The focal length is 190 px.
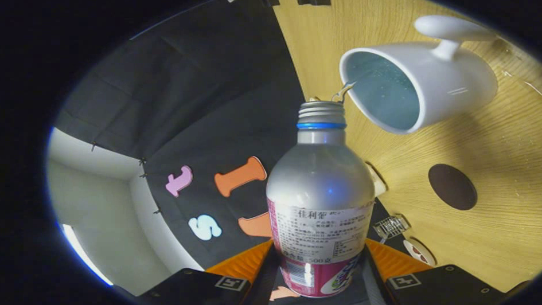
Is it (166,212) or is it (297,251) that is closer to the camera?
(297,251)

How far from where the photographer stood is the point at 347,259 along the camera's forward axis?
91 millimetres

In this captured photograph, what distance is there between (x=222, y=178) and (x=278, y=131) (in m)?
0.43

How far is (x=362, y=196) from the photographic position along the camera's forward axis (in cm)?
8.6

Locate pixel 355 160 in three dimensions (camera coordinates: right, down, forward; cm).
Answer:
(4.6, 0.4, 9.6)

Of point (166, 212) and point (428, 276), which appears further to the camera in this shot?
point (166, 212)

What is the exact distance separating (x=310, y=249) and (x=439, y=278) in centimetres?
7.4

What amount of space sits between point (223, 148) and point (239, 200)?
0.34m

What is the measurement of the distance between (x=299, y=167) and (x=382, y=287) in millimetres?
84

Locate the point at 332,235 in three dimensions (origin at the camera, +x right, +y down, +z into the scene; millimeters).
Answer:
(31, 50, 86)

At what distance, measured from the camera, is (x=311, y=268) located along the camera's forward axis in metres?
0.09

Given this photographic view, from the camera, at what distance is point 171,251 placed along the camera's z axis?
146.5 centimetres

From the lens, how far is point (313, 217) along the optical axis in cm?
8.6

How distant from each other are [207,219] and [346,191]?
112.7 cm

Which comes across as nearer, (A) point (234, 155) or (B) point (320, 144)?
(B) point (320, 144)

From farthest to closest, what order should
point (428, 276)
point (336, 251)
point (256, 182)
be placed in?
1. point (256, 182)
2. point (336, 251)
3. point (428, 276)

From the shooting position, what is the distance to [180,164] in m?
1.10

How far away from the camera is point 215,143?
1.06 meters

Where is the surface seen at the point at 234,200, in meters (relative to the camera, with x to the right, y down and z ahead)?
(-0.211, 0.298, 1.011)

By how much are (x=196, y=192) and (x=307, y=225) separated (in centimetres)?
111.2

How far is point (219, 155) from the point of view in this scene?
1053 millimetres

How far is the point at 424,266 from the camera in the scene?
5.9 cm

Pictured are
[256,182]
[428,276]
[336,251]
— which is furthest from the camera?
[256,182]
